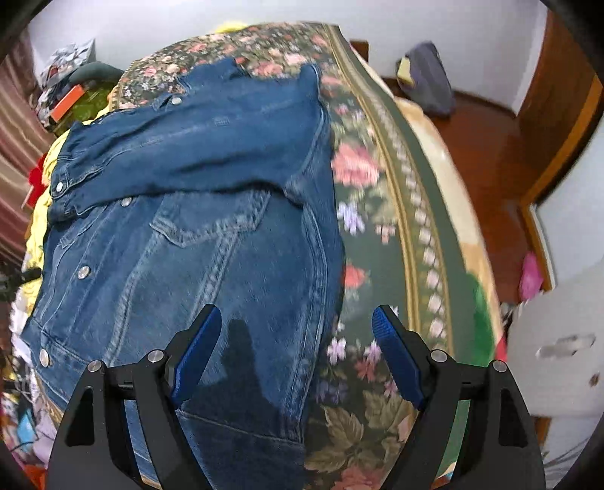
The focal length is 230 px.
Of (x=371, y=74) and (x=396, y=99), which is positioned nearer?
(x=396, y=99)

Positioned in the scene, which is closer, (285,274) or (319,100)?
(285,274)

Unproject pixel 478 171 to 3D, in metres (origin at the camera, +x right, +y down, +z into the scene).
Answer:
(0.890, -0.377, 0.824)

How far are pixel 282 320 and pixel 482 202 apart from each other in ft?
3.474

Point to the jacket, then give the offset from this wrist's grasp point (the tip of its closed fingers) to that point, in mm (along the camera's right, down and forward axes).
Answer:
(188,226), offset (-90, -56, 52)

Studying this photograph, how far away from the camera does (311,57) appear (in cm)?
41.1

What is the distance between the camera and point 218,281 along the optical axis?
0.509 ft

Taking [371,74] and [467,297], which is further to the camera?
[371,74]

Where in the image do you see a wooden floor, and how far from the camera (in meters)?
[484, 151], 0.876 meters

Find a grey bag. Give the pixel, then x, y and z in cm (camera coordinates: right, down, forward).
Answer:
[430,79], at (74.6, -93.3, 85.8)

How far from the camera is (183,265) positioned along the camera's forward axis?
0.164 m

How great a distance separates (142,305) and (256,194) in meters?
0.126

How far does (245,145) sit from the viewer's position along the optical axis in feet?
0.675

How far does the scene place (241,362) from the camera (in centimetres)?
12.0

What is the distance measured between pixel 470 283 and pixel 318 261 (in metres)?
0.134

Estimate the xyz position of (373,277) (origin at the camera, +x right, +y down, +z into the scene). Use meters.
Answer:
(0.054, 0.019, 0.153)

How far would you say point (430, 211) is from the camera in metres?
0.175

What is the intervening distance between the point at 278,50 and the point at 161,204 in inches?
19.38

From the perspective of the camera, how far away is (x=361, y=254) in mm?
162

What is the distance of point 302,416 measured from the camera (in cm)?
10.5
